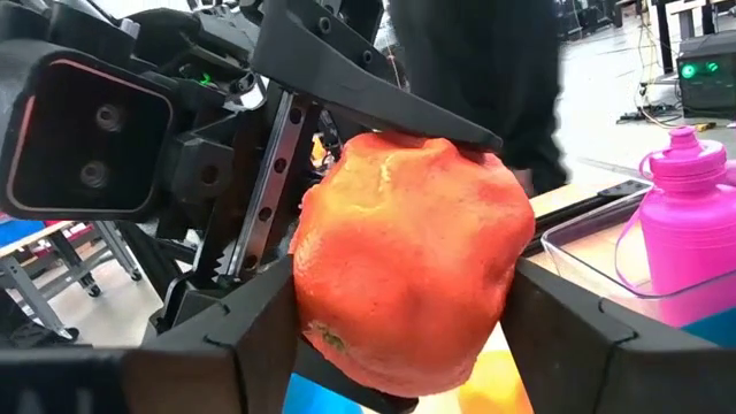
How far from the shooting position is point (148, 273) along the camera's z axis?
0.54 metres

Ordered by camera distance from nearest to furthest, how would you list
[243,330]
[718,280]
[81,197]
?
[243,330], [81,197], [718,280]

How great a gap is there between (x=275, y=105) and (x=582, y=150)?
351.1 centimetres

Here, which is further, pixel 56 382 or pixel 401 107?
pixel 401 107

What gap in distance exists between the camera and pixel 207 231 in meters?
0.14

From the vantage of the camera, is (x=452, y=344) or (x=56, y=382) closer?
(x=56, y=382)

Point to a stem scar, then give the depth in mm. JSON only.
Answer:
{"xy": [331, 337], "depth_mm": 88}

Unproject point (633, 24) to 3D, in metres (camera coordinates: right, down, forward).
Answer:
(3.448, -2.324, 4.791)

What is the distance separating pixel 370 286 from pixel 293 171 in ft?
0.25

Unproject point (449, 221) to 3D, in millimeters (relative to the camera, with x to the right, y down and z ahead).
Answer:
(19, 4, 85)

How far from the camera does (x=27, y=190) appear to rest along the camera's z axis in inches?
4.01

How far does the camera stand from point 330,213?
87mm

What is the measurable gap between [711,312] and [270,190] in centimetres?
34.9

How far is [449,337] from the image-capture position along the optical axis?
0.266 feet

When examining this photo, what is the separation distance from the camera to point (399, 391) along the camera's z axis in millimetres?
92

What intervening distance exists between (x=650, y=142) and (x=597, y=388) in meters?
3.40

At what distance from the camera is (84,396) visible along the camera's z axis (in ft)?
0.12

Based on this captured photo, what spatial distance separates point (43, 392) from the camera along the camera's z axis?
0.04 meters
